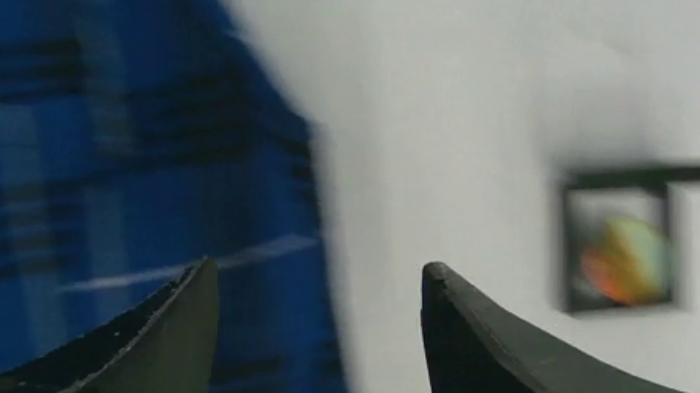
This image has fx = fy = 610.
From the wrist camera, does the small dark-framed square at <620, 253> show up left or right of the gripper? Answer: Right.
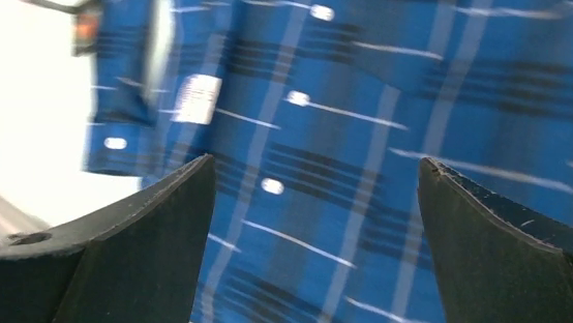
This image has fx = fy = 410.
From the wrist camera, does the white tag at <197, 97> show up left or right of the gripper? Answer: Left.
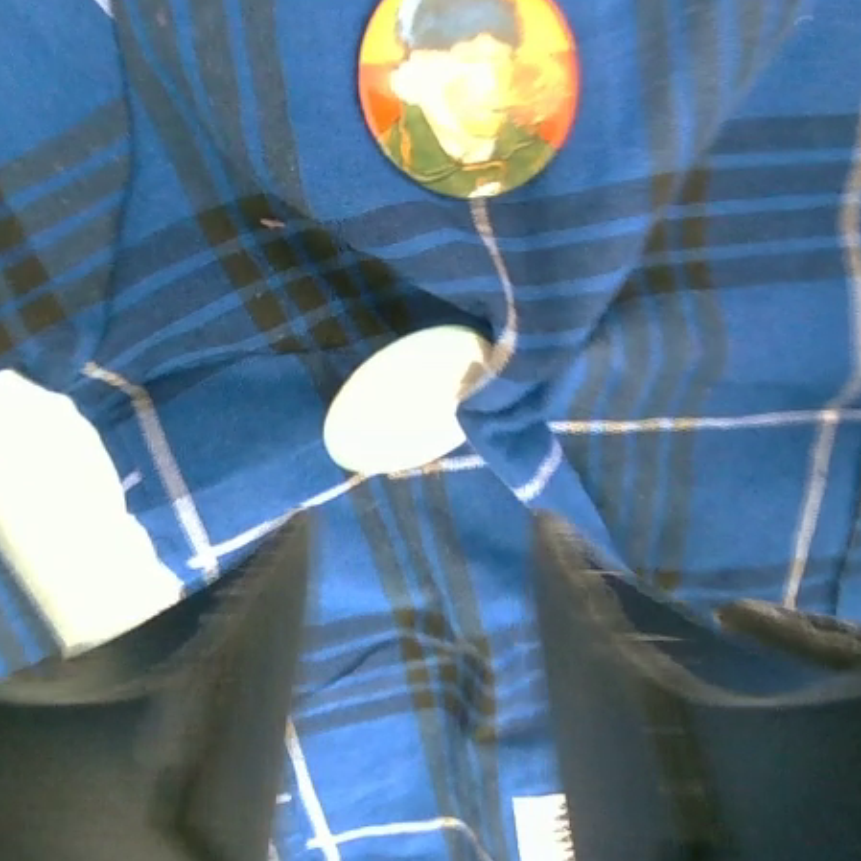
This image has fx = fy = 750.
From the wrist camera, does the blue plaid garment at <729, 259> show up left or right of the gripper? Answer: Right.
